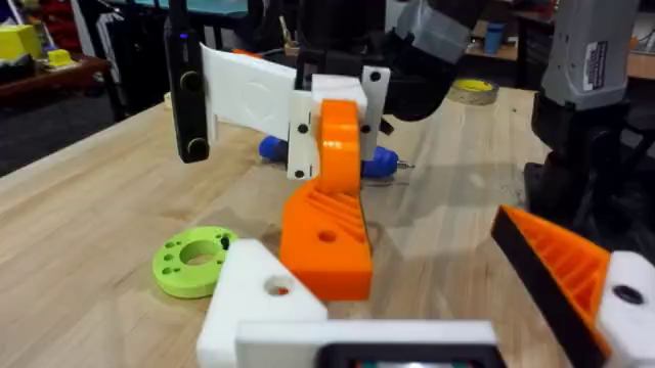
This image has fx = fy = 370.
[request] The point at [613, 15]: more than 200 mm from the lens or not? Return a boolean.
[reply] true
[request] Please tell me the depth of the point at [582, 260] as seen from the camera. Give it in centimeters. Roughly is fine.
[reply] ~17 cm
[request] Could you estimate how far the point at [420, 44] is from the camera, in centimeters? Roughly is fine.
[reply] ~28 cm
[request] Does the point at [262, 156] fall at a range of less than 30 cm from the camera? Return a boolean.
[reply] false
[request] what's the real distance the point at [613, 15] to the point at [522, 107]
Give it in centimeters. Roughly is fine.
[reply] ~46 cm
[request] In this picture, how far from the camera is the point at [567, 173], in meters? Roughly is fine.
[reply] ~0.42 m
